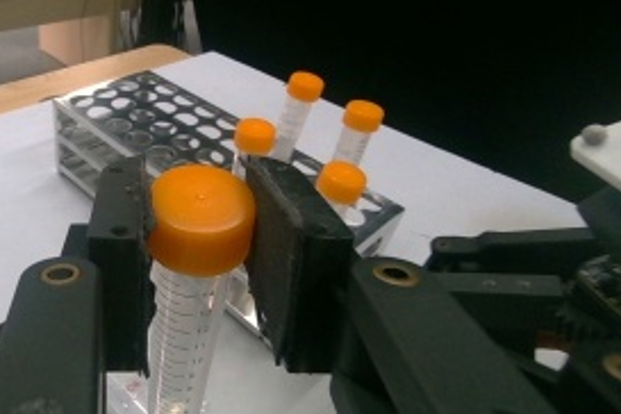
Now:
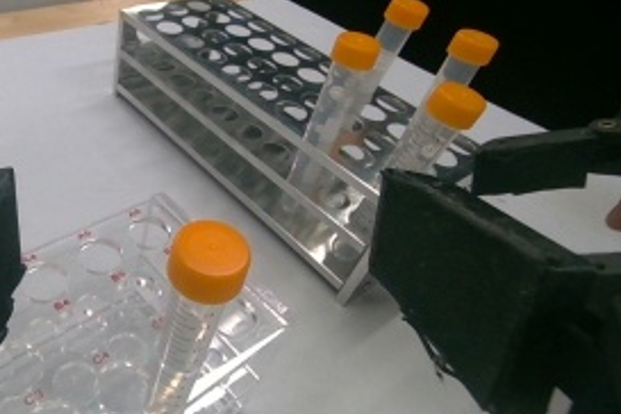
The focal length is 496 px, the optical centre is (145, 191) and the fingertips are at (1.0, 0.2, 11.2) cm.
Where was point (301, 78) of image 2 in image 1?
[224, 150]
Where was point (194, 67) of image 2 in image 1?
[122, 150]
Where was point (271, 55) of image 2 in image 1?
[196, 129]
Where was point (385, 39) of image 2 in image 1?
[287, 114]
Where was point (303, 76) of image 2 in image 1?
[225, 148]
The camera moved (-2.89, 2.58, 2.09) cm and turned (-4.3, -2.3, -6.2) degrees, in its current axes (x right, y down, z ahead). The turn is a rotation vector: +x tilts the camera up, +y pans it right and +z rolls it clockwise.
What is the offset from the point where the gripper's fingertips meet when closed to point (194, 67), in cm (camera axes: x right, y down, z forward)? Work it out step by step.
Same point in image 1: (122, 150)
Lens distortion: small
With the camera's turn undone = (122, 150) rotated by (4.3, 2.3, 6.2) degrees = (148, 111)
Disparity in x = 148 - 194 = -46 px
Pixels from centre = 148 - 145 = 3 px
Depth = (focal length × move right - pixels from centre × move ahead) / disparity = (496 × (-2.89) - 3 × 2.09) / (-46) = (-1433.44 - 6.27) / (-46) = -1439.71 / (-46) = 31.3 cm
Right of the camera = (x - centre x) × depth / focal length = (194 - 145) × 31.3 / 496 = 3.1 cm
Down from the camera = (y - centre y) × depth / focal length = (67 - 191) × 31.3 / 496 = -7.8 cm
Offset = (right, down, depth) - fingertips = (3.1, -7.8, 31.3) - (1.0, 0.2, 11.2) = (2.1, -8.0, 20.1) cm
Between the fingers? no
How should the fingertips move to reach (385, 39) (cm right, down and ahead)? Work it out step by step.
Same point in image 1: (287, 114)
Lens distortion: small
With the camera's turn undone = (287, 114) rotated by (4.3, 2.3, 6.2) degrees = (321, 92)
Disparity in x = 321 - 385 = -64 px
Pixels from centre = 321 - 145 = 176 px
Depth = (focal length × move right - pixels from centre × move ahead) / disparity = (496 × (-2.89) - 176 × 2.09) / (-64) = (-1433.44 - 367.84) / (-64) = -1801.28 / (-64) = 28.1 cm
Right of the camera = (x - centre x) × depth / focal length = (385 - 145) × 28.1 / 496 = 13.6 cm
Down from the camera = (y - centre y) × depth / focal length = (39 - 191) × 28.1 / 496 = -8.6 cm
Offset = (right, down, depth) - fingertips = (13.6, -8.6, 28.1) - (1.0, 0.2, 11.2) = (12.6, -8.8, 16.9) cm
Between the fingers? no
